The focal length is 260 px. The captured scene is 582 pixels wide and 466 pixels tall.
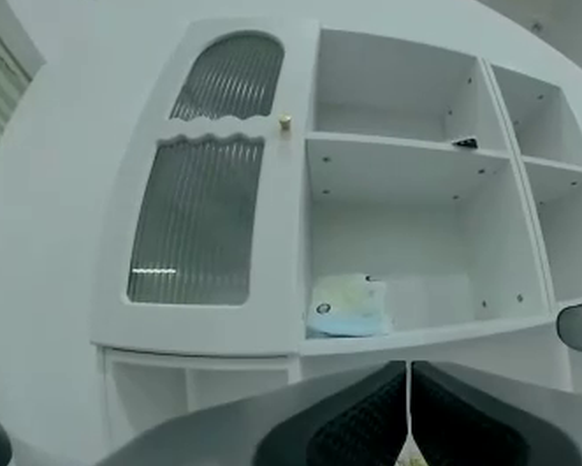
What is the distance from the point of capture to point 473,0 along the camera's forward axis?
3.264 feet

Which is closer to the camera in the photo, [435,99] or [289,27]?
[289,27]

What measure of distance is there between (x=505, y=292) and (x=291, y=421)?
515mm

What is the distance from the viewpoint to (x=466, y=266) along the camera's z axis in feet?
1.743

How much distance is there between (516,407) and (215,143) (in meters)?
0.456

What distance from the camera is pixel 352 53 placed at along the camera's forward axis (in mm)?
551

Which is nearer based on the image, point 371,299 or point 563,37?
point 371,299

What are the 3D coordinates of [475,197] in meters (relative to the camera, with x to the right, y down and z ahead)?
(0.410, -0.084, 0.498)

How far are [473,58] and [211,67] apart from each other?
1.925 ft

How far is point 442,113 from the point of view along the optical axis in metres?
0.651

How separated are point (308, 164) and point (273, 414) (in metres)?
0.438

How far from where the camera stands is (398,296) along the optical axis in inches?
21.16

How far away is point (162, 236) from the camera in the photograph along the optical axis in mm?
388

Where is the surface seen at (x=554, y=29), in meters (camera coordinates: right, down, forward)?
(3.559, -3.273, 2.032)

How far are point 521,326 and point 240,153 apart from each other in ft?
1.659

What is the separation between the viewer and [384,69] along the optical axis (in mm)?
572

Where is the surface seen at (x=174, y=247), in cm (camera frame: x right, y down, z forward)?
(-15.9, 1.9, 38.1)

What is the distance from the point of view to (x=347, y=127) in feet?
2.236

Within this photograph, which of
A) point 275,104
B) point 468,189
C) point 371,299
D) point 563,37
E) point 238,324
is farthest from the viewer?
point 563,37

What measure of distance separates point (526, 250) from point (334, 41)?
603 mm

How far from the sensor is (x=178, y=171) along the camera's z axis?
0.418 m

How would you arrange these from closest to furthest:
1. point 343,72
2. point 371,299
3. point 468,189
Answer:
1. point 371,299
2. point 468,189
3. point 343,72

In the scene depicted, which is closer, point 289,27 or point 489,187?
point 489,187
